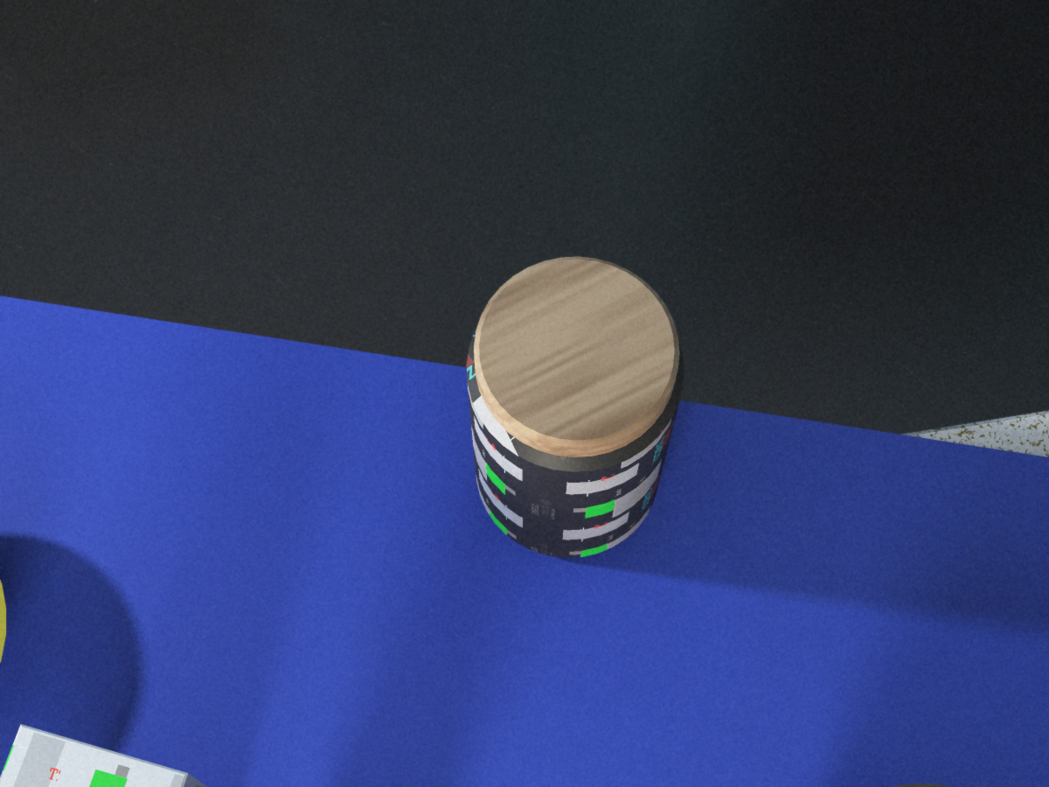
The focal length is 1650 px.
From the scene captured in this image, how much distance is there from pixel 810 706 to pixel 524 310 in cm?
22.4

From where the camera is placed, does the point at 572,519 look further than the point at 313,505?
No

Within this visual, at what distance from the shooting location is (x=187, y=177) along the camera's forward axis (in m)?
1.61

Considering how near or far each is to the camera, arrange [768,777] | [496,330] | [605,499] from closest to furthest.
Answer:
[496,330] < [605,499] < [768,777]

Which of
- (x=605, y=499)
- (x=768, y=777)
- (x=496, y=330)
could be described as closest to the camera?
(x=496, y=330)

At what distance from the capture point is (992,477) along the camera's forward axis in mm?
733

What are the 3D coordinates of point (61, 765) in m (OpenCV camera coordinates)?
(-0.163, 0.131, 0.580)

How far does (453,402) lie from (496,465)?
0.372 ft

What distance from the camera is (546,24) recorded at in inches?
65.97

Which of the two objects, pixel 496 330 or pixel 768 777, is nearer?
pixel 496 330

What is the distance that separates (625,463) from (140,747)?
24.9 cm

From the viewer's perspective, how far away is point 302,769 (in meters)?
0.69

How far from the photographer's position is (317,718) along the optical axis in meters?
0.70

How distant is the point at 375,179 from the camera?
5.294 ft

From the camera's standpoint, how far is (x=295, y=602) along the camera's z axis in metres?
0.71

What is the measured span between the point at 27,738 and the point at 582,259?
0.26m

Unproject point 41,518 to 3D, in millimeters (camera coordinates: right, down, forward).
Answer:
(-213, 55, 727)

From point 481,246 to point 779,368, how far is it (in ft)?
1.01

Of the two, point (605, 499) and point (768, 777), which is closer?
point (605, 499)

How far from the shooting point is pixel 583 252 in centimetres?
158.6

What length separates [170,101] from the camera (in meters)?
1.64

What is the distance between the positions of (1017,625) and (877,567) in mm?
64

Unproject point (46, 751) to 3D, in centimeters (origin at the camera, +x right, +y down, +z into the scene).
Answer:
(-16.8, 12.6, 58.1)
